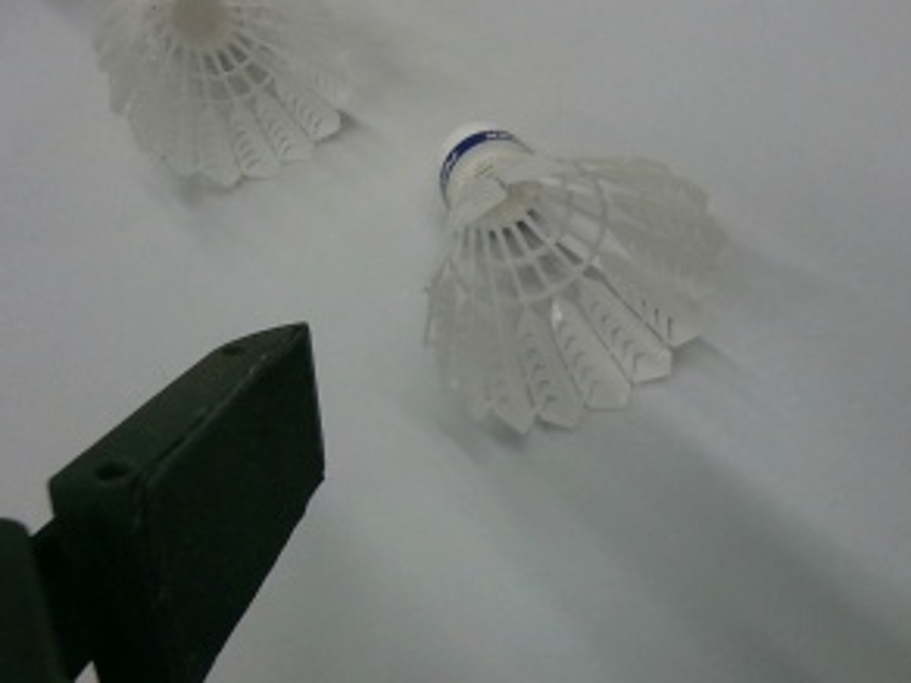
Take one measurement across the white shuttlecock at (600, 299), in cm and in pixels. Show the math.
True span: about 6.7 cm
Edge pixels: (441, 264), (703, 323)
Span in the image = sqrt((703 - 441)^2 + (323 - 264)^2) = 269 px
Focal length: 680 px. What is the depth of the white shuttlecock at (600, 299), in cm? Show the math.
Distance = focal length * true span / span in the image = 680 * 6.7 / 269 = 16.9 cm
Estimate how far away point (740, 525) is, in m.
0.139
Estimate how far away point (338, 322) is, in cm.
17.6
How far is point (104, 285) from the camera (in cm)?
19.0
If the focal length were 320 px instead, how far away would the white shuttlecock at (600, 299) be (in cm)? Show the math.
Distance = focal length * true span / span in the image = 320 * 6.7 / 269 = 8.0 cm
